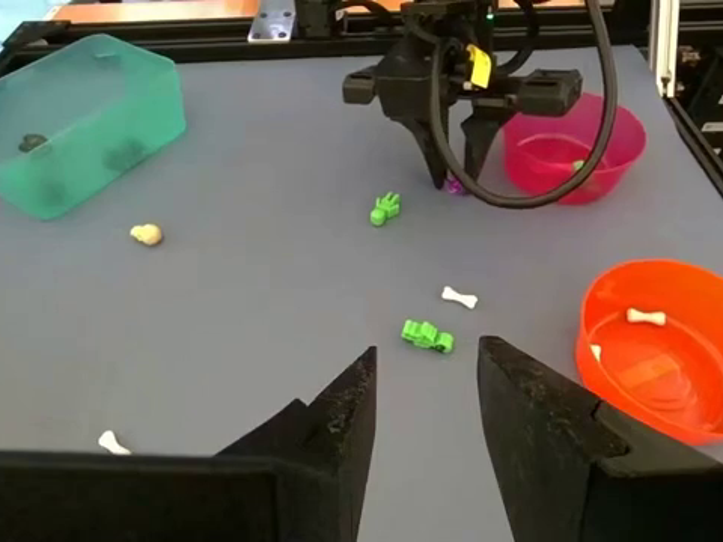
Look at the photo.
### delta depth the spot at pixel (x=383, y=50) vs the spot at pixel (x=297, y=259)?
~191 millimetres.

### Depth estimate for the spot at pixel (x=202, y=425), please.
~304 millimetres.

### I'd like the distance from the camera to the spot at pixel (x=57, y=95).
~495 millimetres.

### depth from camera for the spot at pixel (x=104, y=98)
~531 millimetres.

### Given 200 millimetres, is the spot at pixel (x=512, y=508) nearer the camera than that?
Yes.

### I'd like the distance from the camera to the spot at pixel (x=568, y=473).
~63 millimetres.

